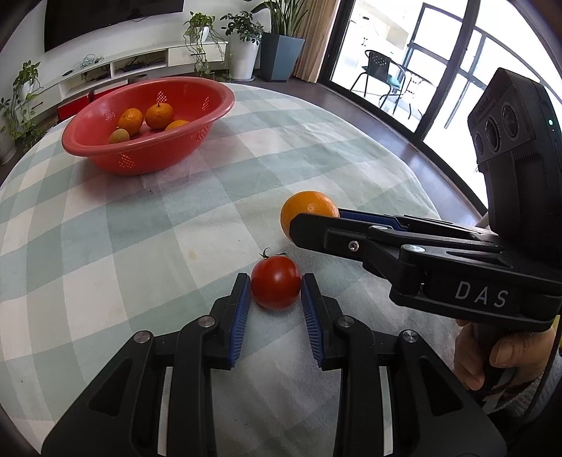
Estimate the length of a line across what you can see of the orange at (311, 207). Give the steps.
Physical size ≈ 3.5 cm
Opposite edges: (280, 222), (329, 199)
Size in the image = √((329 − 280)² + (222 − 199)²) = 54 px
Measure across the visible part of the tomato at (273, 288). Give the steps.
Physical size ≈ 3.2 cm
Opposite edges: (269, 308), (281, 255)
Size in the image = √((281 − 269)² + (308 − 255)²) = 54 px
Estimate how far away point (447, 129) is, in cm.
142.8
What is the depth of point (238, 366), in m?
0.106
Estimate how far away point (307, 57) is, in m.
1.907
